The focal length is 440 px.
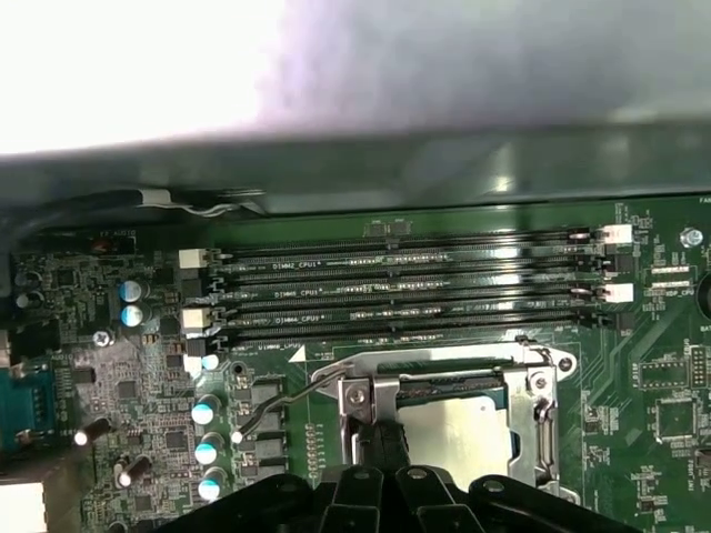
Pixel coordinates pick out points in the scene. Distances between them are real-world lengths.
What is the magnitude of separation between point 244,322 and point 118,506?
8.8 cm

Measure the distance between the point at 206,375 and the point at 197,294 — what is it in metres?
0.037

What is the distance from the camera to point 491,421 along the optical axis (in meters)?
0.164

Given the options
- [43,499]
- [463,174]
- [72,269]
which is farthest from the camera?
[72,269]

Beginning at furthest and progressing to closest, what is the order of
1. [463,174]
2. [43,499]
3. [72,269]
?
[72,269] → [43,499] → [463,174]

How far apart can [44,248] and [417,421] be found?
153 mm

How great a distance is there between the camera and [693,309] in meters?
0.171

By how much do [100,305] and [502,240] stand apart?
6.03 inches

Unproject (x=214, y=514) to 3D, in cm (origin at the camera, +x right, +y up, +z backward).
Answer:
(-2.9, -5.1, -9.1)

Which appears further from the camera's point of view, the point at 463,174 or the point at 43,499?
the point at 43,499

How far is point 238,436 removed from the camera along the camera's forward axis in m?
0.166

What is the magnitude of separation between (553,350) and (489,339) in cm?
2.6

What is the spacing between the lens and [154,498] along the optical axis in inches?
6.64

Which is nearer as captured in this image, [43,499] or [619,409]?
[43,499]

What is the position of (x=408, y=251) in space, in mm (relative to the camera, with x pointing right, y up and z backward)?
(20, 7, -165)

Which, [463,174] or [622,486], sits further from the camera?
[622,486]

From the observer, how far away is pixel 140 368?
0.166m

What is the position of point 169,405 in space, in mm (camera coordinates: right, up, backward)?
(-70, -51, -167)

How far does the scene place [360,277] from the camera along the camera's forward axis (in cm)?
16.5

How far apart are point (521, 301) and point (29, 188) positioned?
0.508ft

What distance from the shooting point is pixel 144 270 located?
0.164 m

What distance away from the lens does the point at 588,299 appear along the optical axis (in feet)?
0.528

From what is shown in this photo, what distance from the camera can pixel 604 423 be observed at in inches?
6.79
